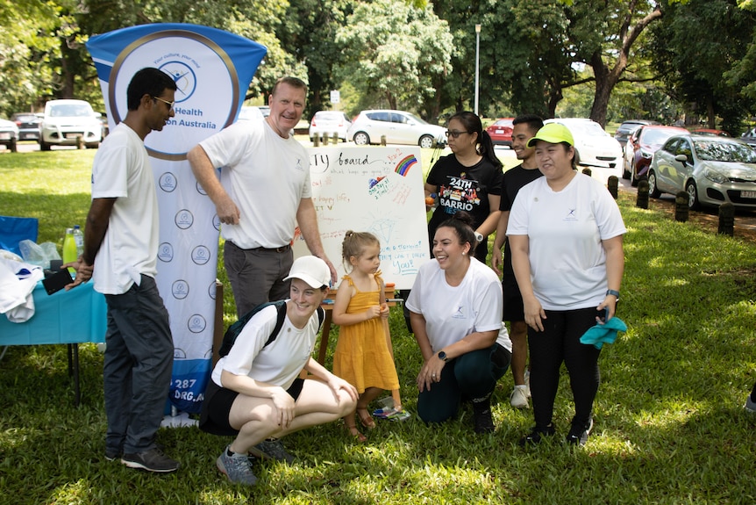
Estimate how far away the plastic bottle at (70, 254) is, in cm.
467.6
